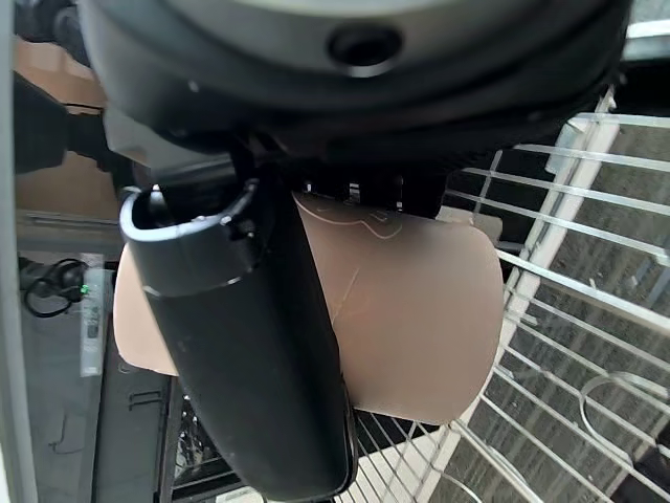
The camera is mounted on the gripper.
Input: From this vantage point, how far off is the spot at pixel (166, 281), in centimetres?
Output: It's about 5.2 centimetres away.
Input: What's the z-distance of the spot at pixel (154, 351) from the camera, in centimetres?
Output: Looks like 10.7 centimetres.
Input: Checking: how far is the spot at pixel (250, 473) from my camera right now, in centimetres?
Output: The spot at pixel (250, 473) sits about 6.7 centimetres away.
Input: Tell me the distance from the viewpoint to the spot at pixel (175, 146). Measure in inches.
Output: Roughly 2.0 inches.
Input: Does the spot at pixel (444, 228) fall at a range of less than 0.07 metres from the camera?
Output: No.
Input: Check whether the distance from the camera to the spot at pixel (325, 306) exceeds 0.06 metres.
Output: Yes.
